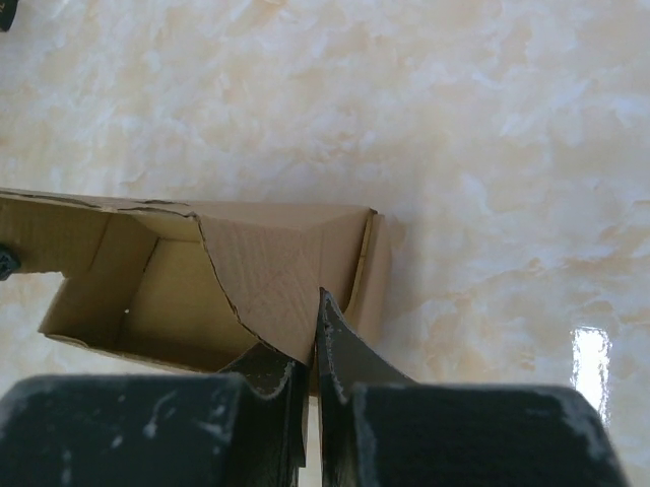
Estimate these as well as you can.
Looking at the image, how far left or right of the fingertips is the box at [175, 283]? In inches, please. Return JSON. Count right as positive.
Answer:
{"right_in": -4}
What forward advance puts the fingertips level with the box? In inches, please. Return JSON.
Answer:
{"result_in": 3}
